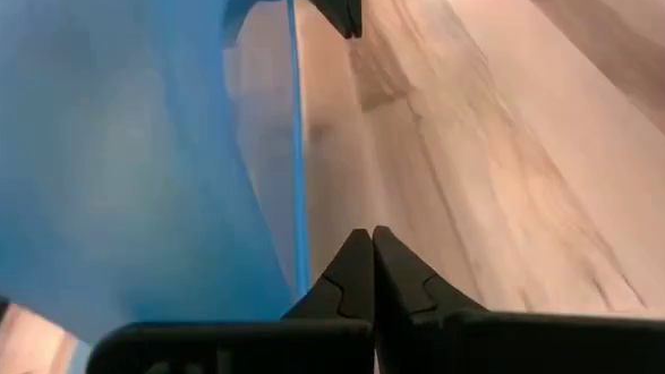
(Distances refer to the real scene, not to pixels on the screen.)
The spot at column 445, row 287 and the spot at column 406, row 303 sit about 10mm from each other.
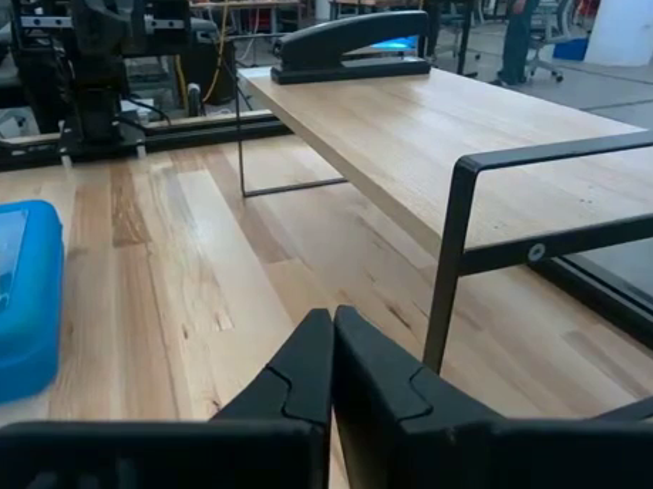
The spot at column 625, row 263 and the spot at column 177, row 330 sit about 390mm from each other.
